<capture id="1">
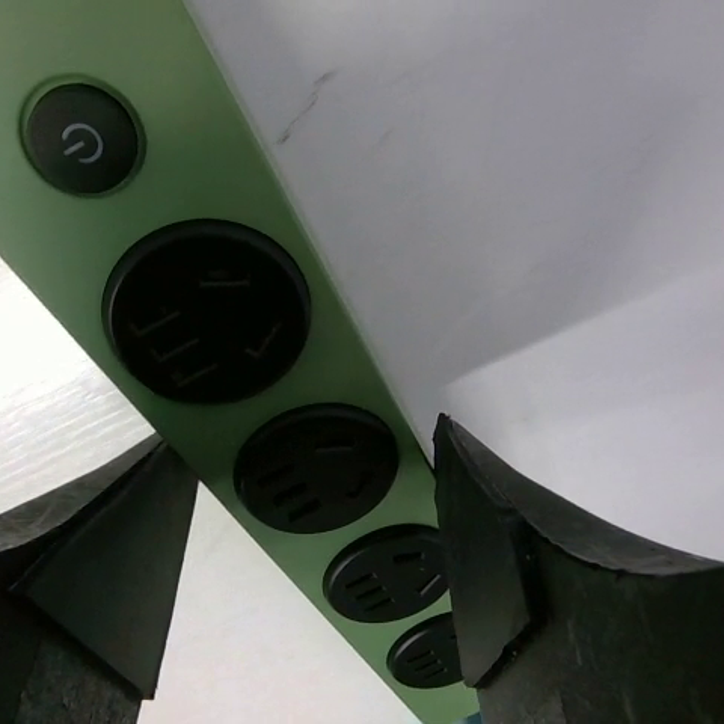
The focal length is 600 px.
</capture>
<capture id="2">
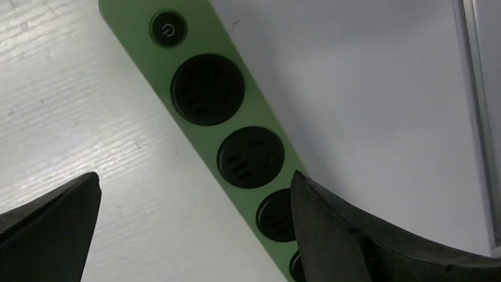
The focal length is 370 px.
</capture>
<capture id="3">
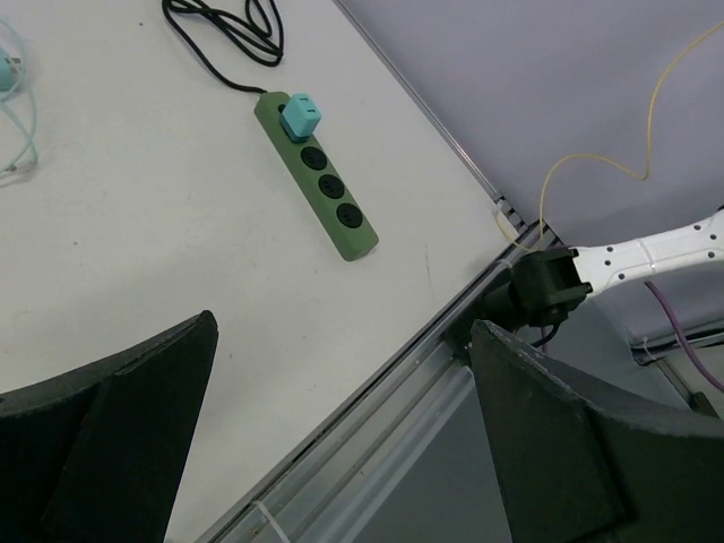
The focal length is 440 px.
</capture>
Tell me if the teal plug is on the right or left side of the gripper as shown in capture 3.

Left

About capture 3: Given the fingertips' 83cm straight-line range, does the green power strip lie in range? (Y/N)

Y

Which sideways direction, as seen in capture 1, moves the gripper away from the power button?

Right

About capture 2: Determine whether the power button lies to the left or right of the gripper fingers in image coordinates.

Left

